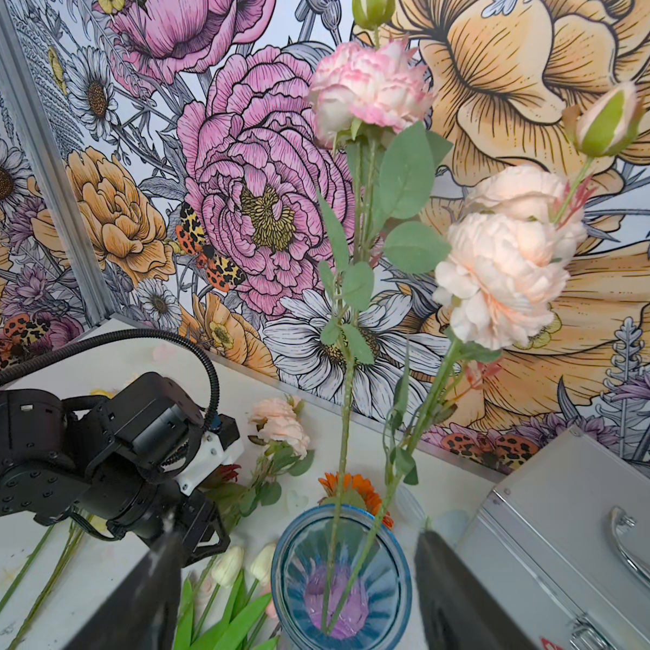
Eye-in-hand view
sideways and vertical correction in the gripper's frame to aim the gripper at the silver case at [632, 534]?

311 mm right, then 215 mm down

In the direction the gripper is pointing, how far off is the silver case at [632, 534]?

approximately 168 mm

